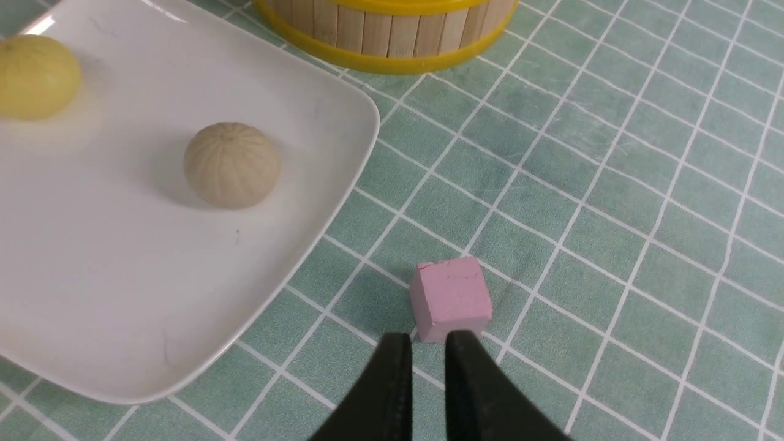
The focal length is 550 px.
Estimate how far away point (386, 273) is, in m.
0.305
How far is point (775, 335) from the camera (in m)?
0.318
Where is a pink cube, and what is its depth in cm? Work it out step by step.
Position in the image: (451, 296)
Edge pixels: (411, 305), (489, 294)
Size in the image = √((489 − 411)² + (305 − 294)²) = 79 px
Actual size ≈ 4.2 cm
Depth = focal length × actual size / size in the image = 550 × 4.2 / 79 = 29.2 cm
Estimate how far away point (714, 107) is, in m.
0.404
